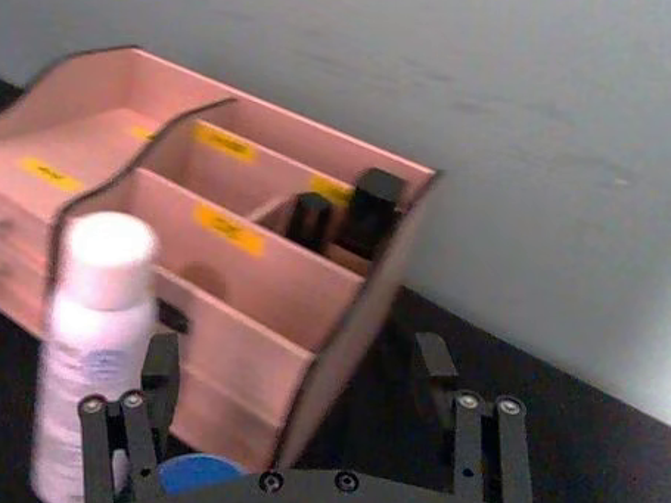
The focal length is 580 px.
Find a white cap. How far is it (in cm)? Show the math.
Position in the image: (111, 248)
Endpoints: (101, 308), (116, 212)
Apparent span = √((116 - 101)² + (308 - 212)²) = 97 px
True span ≈ 3.9 cm
Distance = focal length · true span / apparent span = 580 · 3.9 / 97 = 23.3 cm
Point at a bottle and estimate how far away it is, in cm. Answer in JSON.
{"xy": [101, 320], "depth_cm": 22.7}
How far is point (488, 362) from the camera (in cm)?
43.5
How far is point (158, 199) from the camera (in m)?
0.367
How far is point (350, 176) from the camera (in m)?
0.421
